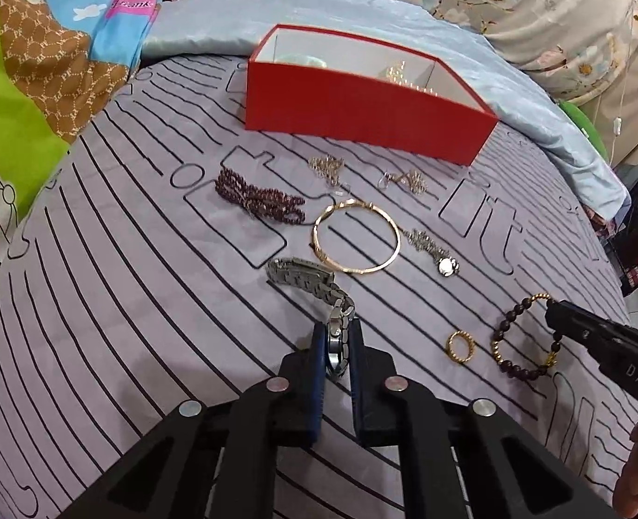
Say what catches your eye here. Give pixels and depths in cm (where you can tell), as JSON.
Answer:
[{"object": "gold ring", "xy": [461, 347]}, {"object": "silver watch", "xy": [308, 280], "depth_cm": 15.1}, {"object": "purple bead strand", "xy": [257, 196]}, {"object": "silver pendant necklace", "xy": [434, 250]}, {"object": "open red box", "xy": [363, 105], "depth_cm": 20.7}, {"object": "gold bangle", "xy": [357, 237]}]

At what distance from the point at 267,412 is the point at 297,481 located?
79 mm

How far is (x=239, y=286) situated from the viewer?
0.153 metres

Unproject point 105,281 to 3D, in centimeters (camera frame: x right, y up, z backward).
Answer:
(-12.6, -1.3, -13.5)

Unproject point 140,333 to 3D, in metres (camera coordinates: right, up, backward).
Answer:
(-0.095, -0.039, -0.127)

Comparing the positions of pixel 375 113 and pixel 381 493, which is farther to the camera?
pixel 375 113

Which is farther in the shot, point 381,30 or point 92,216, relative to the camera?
point 381,30

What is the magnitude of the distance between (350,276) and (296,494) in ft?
0.411

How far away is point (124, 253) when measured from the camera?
0.479ft

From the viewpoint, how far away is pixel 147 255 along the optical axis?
0.489 ft

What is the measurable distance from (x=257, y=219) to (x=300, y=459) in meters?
0.140

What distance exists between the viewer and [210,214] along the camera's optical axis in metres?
0.173

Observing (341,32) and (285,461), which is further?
(341,32)

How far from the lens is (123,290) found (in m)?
0.135

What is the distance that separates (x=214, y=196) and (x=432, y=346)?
16.8cm

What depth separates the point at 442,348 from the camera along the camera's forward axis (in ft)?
0.505

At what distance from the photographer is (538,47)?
652 millimetres

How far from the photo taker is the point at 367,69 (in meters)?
0.326
